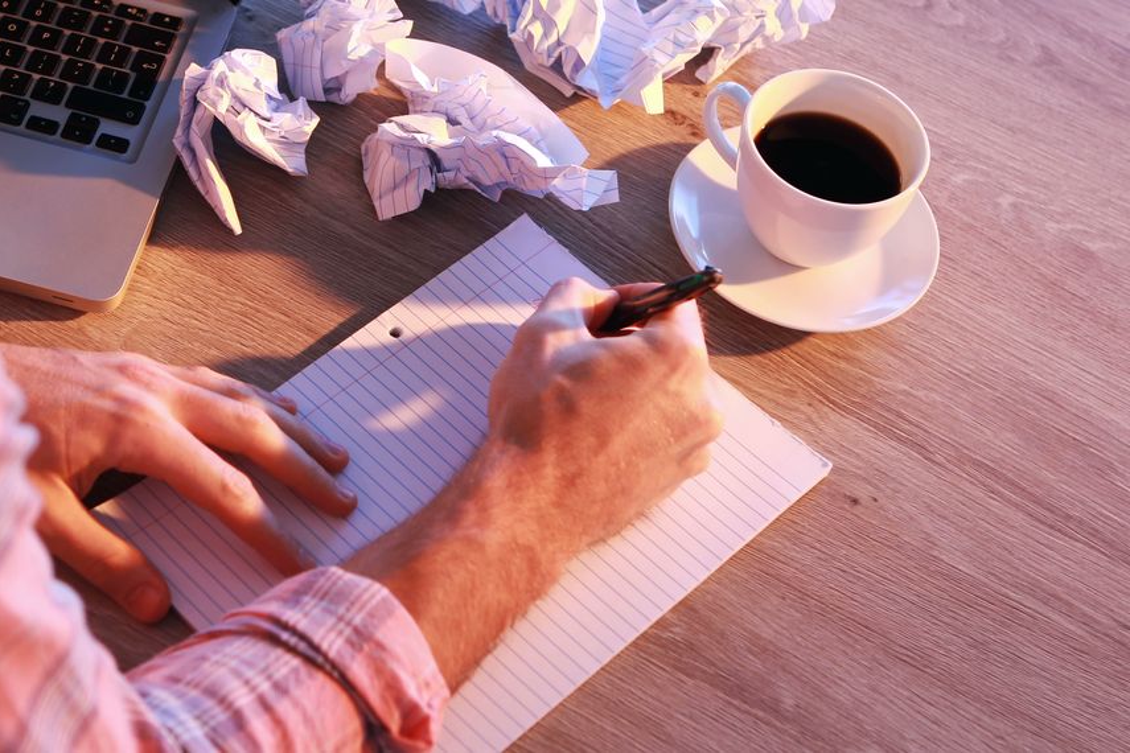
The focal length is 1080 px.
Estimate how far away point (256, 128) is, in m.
0.81
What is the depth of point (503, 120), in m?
0.83
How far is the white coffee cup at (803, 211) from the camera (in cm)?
77.7
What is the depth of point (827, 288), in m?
0.82
